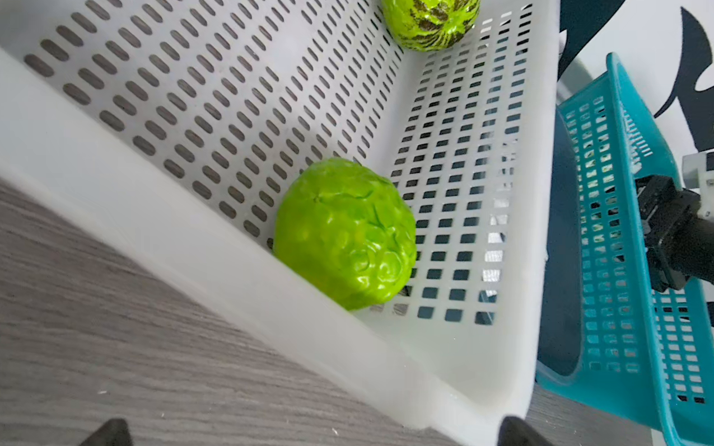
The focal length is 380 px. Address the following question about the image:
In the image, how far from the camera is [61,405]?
0.126 metres

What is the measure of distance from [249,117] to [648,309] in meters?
0.326

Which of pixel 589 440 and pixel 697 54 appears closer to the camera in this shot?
pixel 589 440

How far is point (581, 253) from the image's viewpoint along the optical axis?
14.15 inches

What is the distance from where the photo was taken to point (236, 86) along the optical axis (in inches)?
8.12

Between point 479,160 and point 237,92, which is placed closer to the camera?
point 237,92

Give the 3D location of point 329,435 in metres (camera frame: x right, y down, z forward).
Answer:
(-0.017, 0.113, 0.211)

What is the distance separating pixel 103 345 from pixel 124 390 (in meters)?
0.020

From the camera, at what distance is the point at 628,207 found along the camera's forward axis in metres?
0.366

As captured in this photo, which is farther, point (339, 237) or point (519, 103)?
point (519, 103)

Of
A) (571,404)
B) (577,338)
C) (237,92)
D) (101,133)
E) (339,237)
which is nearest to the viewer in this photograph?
(101,133)

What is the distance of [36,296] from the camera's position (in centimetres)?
12.6

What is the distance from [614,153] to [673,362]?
0.279 metres

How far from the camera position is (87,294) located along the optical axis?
0.453 feet

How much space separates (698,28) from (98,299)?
2.097 ft

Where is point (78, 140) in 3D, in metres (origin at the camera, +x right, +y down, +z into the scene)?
(-0.050, -0.014, 0.061)

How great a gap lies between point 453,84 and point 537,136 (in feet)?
0.293

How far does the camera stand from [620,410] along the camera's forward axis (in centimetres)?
33.4

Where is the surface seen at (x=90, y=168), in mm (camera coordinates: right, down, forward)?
(-48, -9, 62)

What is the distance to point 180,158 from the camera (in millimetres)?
176

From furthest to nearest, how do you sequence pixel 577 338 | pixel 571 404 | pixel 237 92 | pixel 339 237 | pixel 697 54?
pixel 697 54 → pixel 571 404 → pixel 577 338 → pixel 237 92 → pixel 339 237

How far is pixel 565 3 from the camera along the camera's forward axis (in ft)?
1.532

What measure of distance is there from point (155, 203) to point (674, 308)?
0.630 metres
